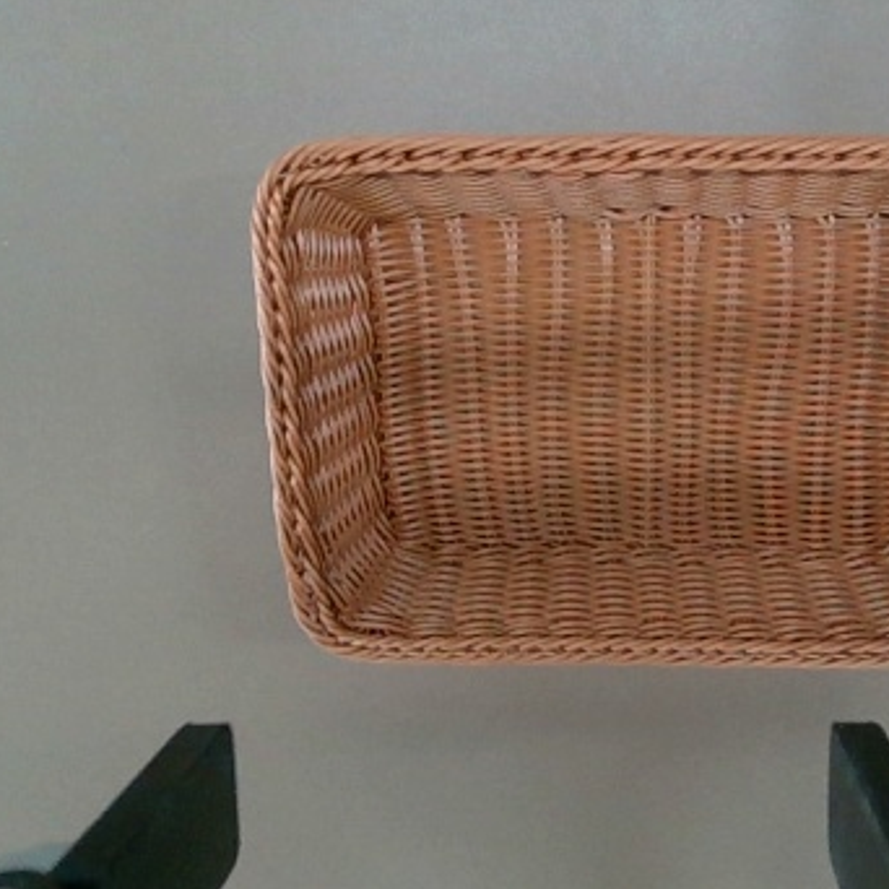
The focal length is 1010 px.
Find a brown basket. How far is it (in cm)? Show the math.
Location: (622, 399)
Endpoints: (647, 657), (652, 138)
Span in pixels = sqrt((652 - 647)^2 + (657 - 138)^2) = 519 px
True span: about 23.8 cm
Depth = focal length * true span / span in pixels = 1010 * 23.8 / 519 = 46.3 cm
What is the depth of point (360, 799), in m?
0.562
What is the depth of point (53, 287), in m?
0.502
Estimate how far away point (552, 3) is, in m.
0.467
